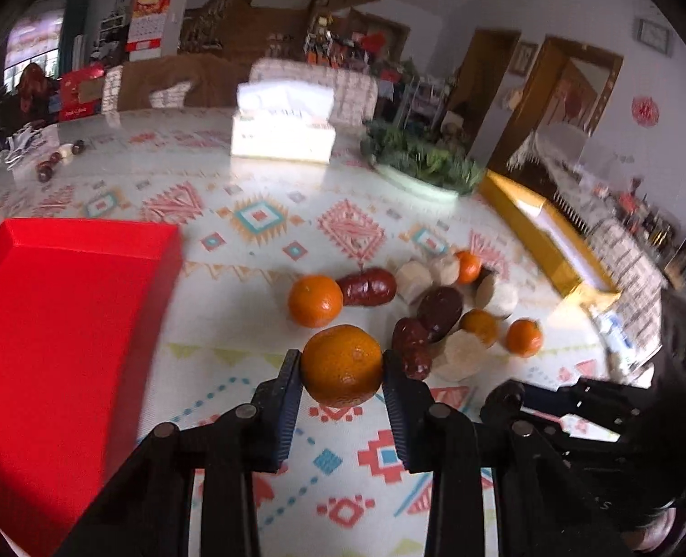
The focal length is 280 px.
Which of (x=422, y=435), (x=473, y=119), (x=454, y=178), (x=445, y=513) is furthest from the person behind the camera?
(x=473, y=119)

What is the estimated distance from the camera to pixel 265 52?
7.817 feet

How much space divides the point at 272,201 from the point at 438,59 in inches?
188.18

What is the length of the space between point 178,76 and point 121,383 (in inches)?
34.31

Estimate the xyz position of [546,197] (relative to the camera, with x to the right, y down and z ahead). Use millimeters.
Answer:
(1204, -487, 1287)

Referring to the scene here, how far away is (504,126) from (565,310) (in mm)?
2798

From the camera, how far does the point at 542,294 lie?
301 mm

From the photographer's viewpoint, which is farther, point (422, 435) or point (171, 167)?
point (171, 167)

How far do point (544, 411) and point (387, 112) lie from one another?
412.8 cm

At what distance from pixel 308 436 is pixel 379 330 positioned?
0.091 metres

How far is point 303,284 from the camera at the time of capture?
0.168m

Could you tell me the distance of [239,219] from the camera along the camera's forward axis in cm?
24.0

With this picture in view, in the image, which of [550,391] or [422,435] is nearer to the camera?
[422,435]

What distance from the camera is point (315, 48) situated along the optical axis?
1.870m

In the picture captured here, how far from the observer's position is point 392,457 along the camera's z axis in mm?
132

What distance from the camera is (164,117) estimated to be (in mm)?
411

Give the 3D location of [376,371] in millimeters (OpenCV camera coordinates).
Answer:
(14, 39, 111)

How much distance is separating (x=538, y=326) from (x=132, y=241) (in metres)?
0.336

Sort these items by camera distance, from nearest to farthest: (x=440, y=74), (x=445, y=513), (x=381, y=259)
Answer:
(x=445, y=513) → (x=381, y=259) → (x=440, y=74)

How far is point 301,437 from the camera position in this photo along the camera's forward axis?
0.130 meters

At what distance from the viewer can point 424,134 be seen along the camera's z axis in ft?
11.159

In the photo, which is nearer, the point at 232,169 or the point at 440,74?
the point at 232,169

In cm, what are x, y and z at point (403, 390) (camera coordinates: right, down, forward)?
(2.1, 3.9, 9.0)
